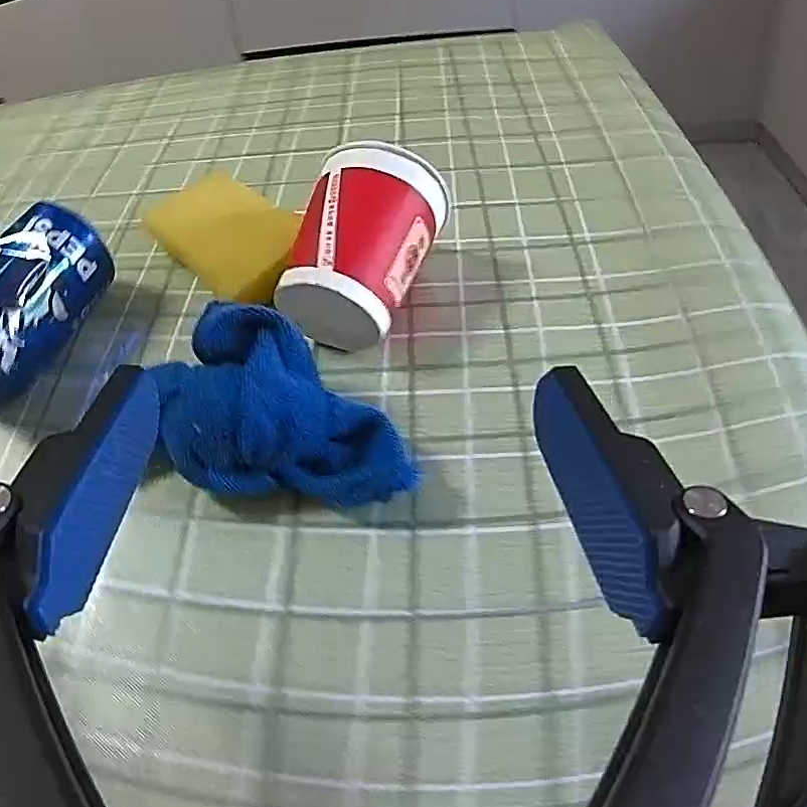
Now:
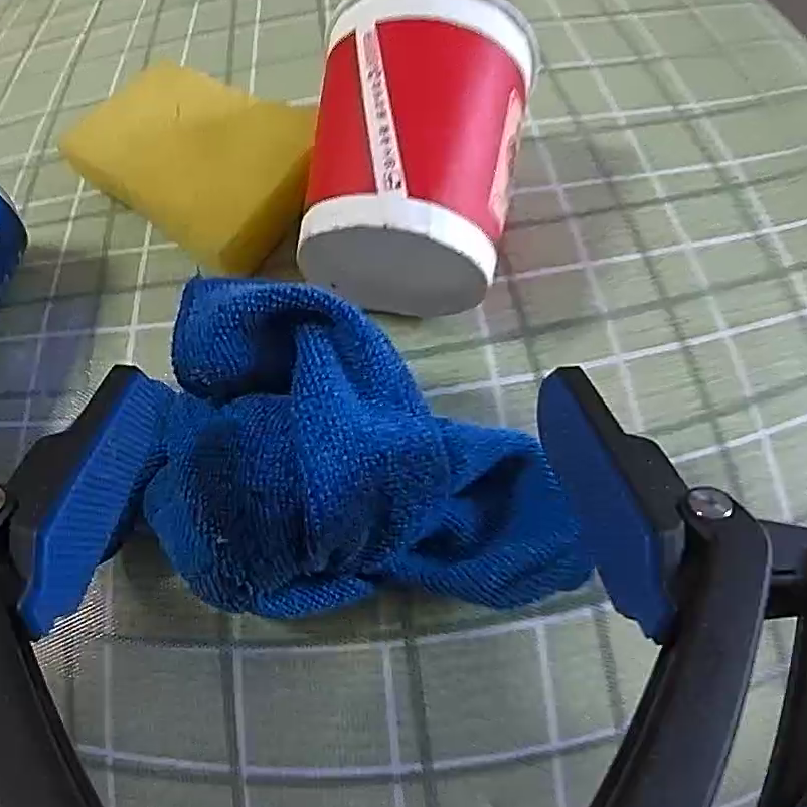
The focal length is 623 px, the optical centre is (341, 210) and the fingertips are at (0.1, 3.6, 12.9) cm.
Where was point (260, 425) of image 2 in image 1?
[226, 379]
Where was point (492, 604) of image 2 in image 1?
[337, 502]
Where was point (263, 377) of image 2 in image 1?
[236, 354]
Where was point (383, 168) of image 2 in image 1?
[323, 253]
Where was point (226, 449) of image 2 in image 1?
[207, 391]
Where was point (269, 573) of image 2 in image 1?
[219, 456]
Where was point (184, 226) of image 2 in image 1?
[216, 280]
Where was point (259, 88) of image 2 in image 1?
[284, 199]
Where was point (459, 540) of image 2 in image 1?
[328, 464]
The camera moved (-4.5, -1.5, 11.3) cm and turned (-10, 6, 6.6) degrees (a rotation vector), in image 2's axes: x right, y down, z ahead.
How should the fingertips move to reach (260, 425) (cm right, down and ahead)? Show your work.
In image 1: (226, 379)
Lens distortion: small
With the camera's turn undone = (226, 379) rotated by (10, -6, -6.6) degrees = (176, 285)
Shift in y = 285 - 425 = -140 px
Pixels from centre = 285 - 210 = 75 px
Depth = (focal length · move down - pixels from centre · move ahead) / shift = (623 · (-1.5) - 75 · 11.3) / (-140) = (-934.5 - 847.5) / (-140) = -1782 / (-140) = 12.7 cm
Right of the camera ≈ -1.7 cm
Down from the camera ≈ 4.6 cm
From the fingertips = (right, down, depth) - fingertips = (-1.7, 4.6, 12.7) - (0.1, 3.6, 12.9) = (-1.8, 1.0, -0.2) cm
Between the fingers? yes
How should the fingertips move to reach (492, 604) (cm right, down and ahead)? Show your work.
In image 1: (337, 502)
Lens distortion: too large to triangulate
Depth ≈ 11.4 cm
Right of the camera ≈ 3.3 cm
Down from the camera ≈ 8.7 cm
From the fingertips = (right, down, depth) - fingertips = (3.3, 8.7, 11.4) - (0.1, 3.6, 12.9) = (3.2, 5.1, -1.5) cm
Between the fingers? no
